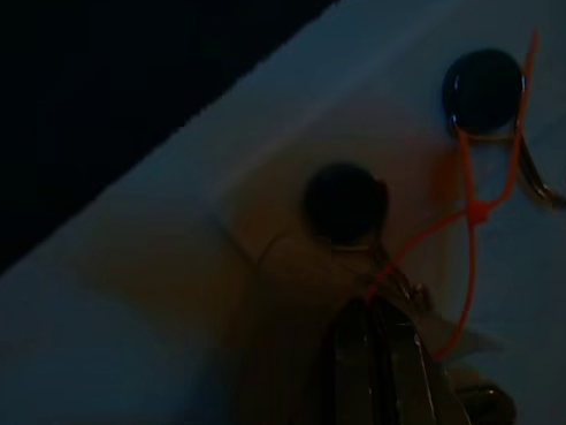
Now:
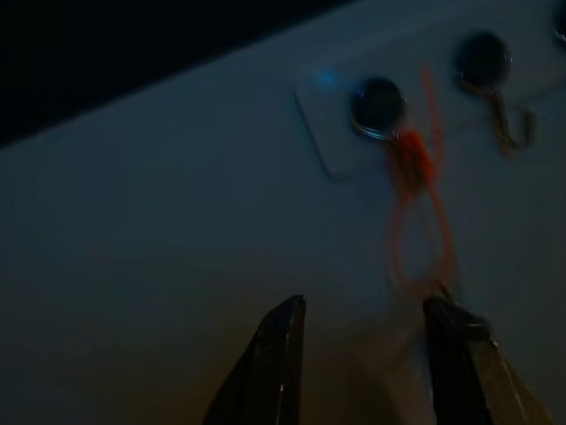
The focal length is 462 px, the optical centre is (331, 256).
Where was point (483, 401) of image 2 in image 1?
on the gripper
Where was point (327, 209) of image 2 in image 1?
hidden
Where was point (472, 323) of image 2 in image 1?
on the gripper
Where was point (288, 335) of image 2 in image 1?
on the gripper
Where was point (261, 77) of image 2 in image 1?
[190, 221]
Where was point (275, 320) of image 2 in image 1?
on the gripper
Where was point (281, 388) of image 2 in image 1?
on the gripper
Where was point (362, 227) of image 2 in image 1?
hidden
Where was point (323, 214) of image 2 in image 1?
hidden
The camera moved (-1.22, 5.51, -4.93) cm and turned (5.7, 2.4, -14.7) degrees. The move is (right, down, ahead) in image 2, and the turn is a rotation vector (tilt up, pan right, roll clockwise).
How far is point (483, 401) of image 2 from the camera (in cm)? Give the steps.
Match in image 1: it moves with the camera, so can't triangulate
Depth by eye ≈ 7.2 cm
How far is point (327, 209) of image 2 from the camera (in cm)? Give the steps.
Match in image 1: hidden, so can't triangulate
Depth by eye ≈ 16.4 cm
